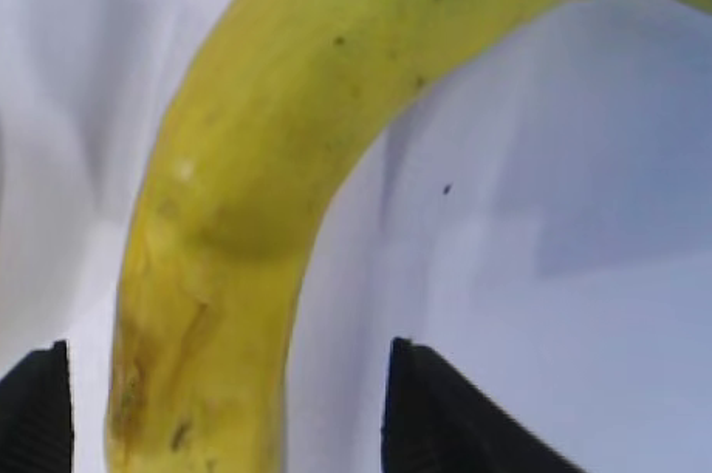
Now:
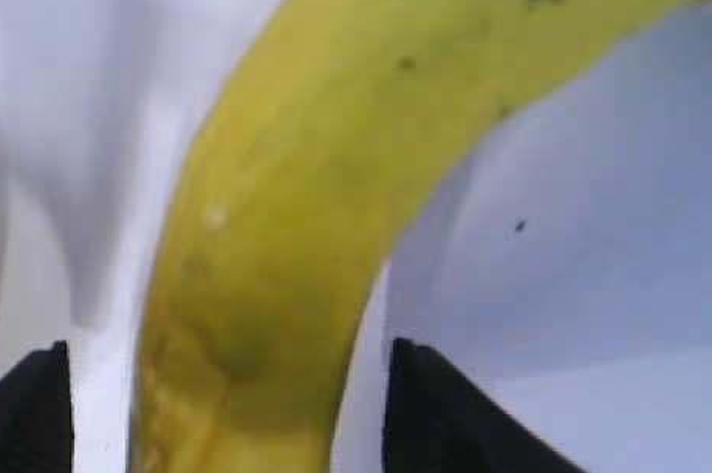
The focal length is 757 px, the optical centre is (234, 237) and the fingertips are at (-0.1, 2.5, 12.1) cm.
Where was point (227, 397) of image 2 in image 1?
[195, 321]
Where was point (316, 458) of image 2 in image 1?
[271, 375]
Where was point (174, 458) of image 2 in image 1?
[150, 374]
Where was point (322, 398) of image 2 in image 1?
[276, 322]
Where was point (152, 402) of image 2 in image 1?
[132, 326]
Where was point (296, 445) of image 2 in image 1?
[254, 363]
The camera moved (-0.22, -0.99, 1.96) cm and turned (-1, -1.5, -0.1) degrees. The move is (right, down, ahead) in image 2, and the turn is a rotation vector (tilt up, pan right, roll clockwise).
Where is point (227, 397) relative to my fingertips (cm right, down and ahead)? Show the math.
Match in image 1: (195, 321)
Lens distortion: small
Corrected for the turn = (195, 321) rotated by (1, 1.5, 0.1) degrees = (215, 308)
Parallax in y = 308 - 397 = -89 px
Pixels from centre = 308 - 237 = 71 px
Depth = (focal length * move down - pixels from centre * move ahead) / parallax = (757 * (-0.99) - 71 * 1.96) / (-89) = (-749.43 - 139.16) / (-89) = -888.59 / (-89) = 10.0 cm
Right of the camera = (x - centre x) * depth / focal length = (227 - 234) * 10.0 / 757 = -0.1 cm
Down from the camera = (y - centre y) * depth / focal length = (397 - 237) * 10.0 / 757 = 2.1 cm
Offset = (right, down, depth) - fingertips = (-0.1, 2.1, 10.0) - (-0.1, 2.5, 12.1) = (0.0, -0.4, -2.1) cm
If I closed now, would that point be between the fingertips? maybe
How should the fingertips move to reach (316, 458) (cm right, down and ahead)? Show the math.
Match in image 1: (271, 375)
Lens distortion: small
Corrected for the turn = (271, 375) rotated by (1, 1.5, 0.1) degrees = (291, 362)
Parallax in y = 362 - 458 = -96 px
Pixels from centre = 362 - 237 = 125 px
Depth = (focal length * move down - pixels from centre * move ahead) / parallax = (757 * (-0.99) - 125 * 1.96) / (-96) = (-749.43 - 245) / (-96) = -994.43 / (-96) = 10.4 cm
Right of the camera = (x - centre x) * depth / focal length = (316 - 234) * 10.4 / 757 = 1.1 cm
Down from the camera = (y - centre y) * depth / focal length = (458 - 237) * 10.4 / 757 = 3.0 cm
Offset = (right, down, depth) - fingertips = (1.1, 3.0, 10.4) - (-0.1, 2.5, 12.1) = (1.2, 0.5, -1.7) cm
If I closed now, would that point be between the fingertips? yes
